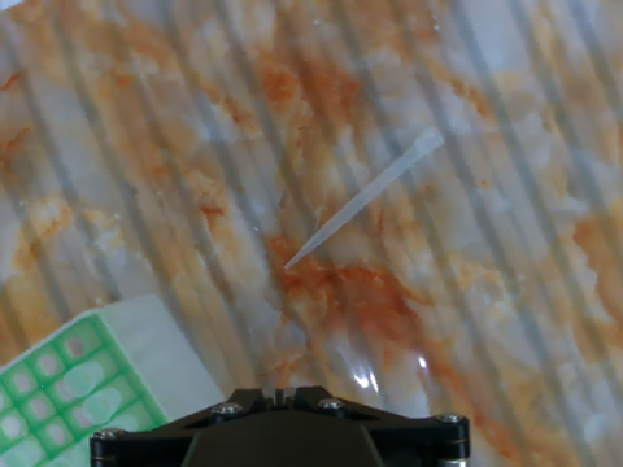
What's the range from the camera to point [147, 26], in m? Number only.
0.445
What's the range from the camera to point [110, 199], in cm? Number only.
44.7
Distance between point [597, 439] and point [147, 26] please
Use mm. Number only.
461
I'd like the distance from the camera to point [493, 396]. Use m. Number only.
0.448
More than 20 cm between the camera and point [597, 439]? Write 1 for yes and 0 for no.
1
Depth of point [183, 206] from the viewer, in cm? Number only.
44.7
